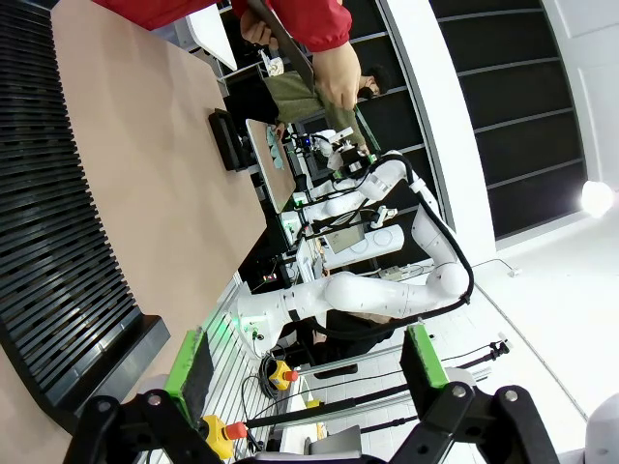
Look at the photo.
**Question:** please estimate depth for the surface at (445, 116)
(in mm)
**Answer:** ~4350mm

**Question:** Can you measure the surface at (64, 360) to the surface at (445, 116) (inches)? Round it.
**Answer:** ~194in

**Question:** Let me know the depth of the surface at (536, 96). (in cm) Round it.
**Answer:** ~426cm

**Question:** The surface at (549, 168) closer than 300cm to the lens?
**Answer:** nope

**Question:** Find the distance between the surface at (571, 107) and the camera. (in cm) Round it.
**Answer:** ~426cm

